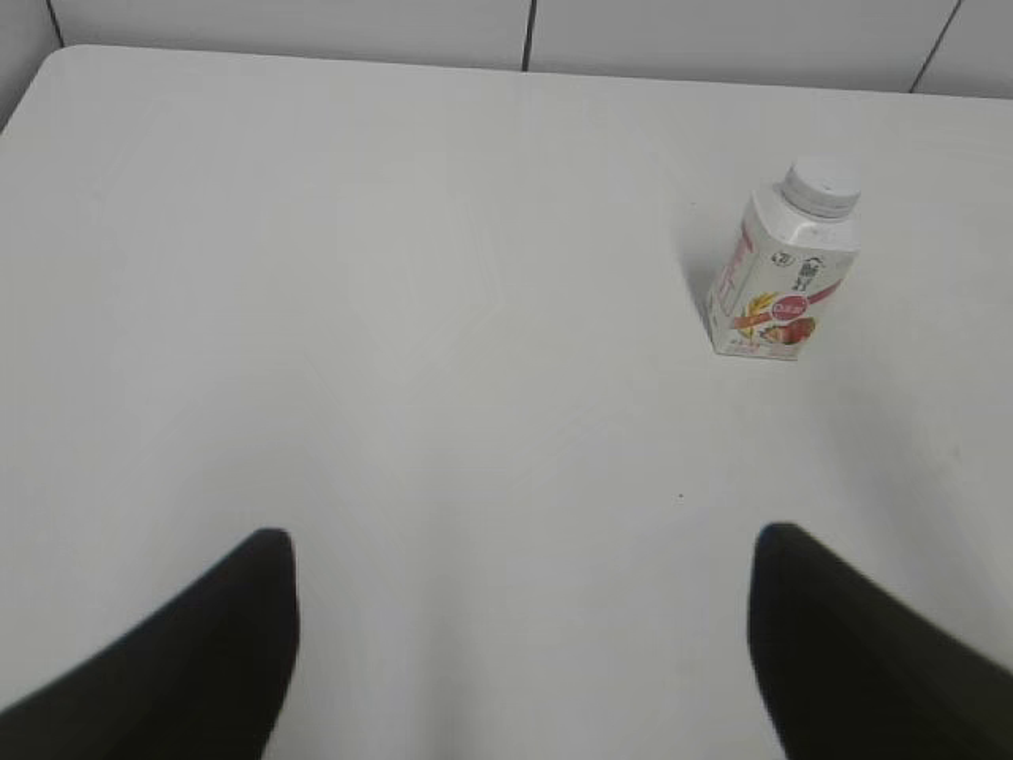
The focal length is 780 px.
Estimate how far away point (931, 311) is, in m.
0.536
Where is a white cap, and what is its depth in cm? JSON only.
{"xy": [820, 186], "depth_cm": 42.0}
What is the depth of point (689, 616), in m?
0.366
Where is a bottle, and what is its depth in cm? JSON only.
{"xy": [796, 252], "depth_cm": 43.2}
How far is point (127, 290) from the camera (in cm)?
47.5
